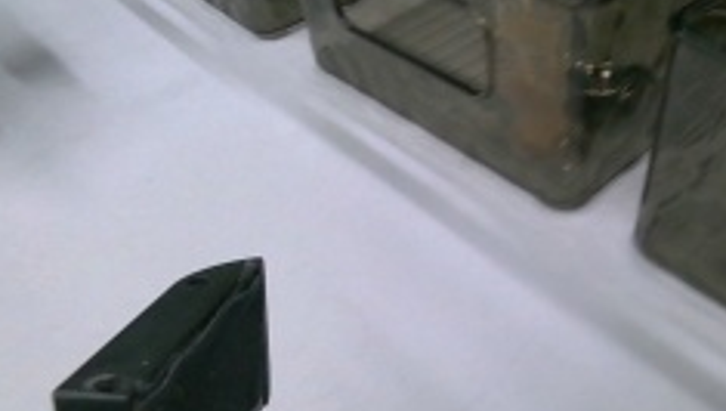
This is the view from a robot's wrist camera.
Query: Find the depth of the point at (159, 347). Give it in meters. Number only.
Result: 0.072
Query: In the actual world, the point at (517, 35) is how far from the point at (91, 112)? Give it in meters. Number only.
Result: 0.205
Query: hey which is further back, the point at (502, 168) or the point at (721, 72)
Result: point at (502, 168)
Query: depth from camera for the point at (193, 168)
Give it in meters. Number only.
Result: 0.274
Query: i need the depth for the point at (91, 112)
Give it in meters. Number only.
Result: 0.317
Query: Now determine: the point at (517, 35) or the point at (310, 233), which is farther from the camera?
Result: point at (310, 233)
